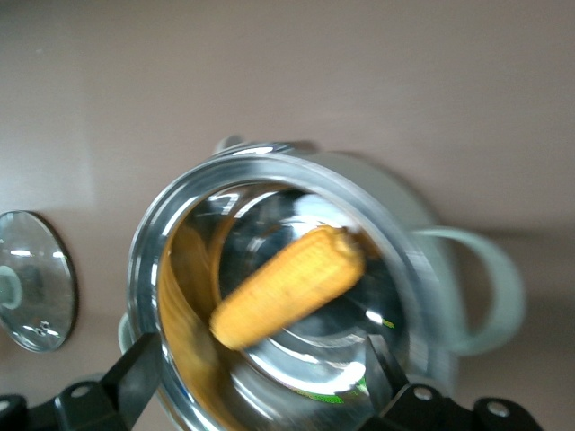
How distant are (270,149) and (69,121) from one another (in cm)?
40.2

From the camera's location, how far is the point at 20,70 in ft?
1.691

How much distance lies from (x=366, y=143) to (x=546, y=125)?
0.138 metres

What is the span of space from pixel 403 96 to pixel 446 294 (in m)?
0.189

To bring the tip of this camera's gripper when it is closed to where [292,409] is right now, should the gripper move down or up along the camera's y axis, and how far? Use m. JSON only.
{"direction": "down", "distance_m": 0.091}

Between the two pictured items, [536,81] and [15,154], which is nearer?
[536,81]

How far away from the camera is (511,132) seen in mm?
271

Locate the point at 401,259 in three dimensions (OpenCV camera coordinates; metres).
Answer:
(0.059, 0.022, 0.185)

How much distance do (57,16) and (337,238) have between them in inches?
20.07

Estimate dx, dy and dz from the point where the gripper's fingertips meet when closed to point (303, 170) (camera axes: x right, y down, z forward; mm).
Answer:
(19, -88, 43)

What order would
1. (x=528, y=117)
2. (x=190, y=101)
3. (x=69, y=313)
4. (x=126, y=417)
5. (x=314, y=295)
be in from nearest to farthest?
1. (x=126, y=417)
2. (x=314, y=295)
3. (x=528, y=117)
4. (x=190, y=101)
5. (x=69, y=313)

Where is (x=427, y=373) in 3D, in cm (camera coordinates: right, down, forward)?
(7.5, 8.5, 18.8)

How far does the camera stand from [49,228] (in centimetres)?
52.7

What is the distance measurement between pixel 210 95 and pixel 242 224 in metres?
0.169

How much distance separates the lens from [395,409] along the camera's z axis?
0.099 metres

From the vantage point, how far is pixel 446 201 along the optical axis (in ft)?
0.971

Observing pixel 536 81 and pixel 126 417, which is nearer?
pixel 126 417

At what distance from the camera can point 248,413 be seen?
0.271m

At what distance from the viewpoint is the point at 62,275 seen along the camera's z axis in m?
0.522

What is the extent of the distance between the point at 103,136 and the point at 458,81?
1.387 ft

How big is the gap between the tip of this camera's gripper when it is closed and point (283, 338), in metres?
0.160

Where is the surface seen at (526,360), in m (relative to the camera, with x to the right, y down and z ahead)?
(0.196, 0.119, 0.285)

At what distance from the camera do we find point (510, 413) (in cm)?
9.3

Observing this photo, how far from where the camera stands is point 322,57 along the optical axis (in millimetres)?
326

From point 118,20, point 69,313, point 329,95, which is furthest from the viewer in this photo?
point 69,313

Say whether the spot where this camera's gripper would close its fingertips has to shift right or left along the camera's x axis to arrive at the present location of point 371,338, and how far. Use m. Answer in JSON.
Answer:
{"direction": "right", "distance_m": 0.044}

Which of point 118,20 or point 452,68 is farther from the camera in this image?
point 118,20
